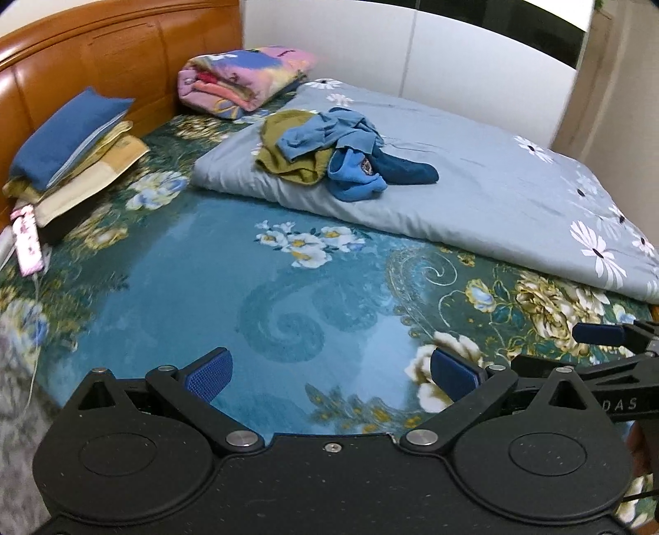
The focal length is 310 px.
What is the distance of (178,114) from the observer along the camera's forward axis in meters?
1.13

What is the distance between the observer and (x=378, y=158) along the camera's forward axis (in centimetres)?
71.9

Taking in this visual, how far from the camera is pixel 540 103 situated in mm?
1370

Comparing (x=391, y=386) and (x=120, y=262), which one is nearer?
(x=391, y=386)

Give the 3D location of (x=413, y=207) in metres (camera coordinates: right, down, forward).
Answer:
(0.184, -0.154, 0.688)

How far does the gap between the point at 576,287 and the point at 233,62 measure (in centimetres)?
148.2

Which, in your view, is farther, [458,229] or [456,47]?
[456,47]

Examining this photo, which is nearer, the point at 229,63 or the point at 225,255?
the point at 225,255

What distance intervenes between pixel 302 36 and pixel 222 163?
4.746 ft

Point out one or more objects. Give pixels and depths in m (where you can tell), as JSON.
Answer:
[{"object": "rolled pink quilt", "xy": [243, 78], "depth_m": 1.023}, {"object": "wooden headboard", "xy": [103, 54]}, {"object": "white wardrobe", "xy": [412, 54], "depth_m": 1.448}, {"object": "floral bedsheet", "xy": [206, 296], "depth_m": 0.529}, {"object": "grey-blue quilt", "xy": [474, 194], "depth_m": 0.758}]

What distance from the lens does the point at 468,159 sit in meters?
0.92

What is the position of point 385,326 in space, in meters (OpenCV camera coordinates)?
(0.087, 0.090, 0.518)

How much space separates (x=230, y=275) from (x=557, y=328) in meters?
0.69

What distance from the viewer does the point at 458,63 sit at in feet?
4.59

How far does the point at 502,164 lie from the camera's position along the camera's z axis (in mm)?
956

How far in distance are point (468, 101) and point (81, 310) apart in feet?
6.78

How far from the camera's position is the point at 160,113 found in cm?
102.9

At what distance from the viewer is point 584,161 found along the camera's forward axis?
96.21 inches
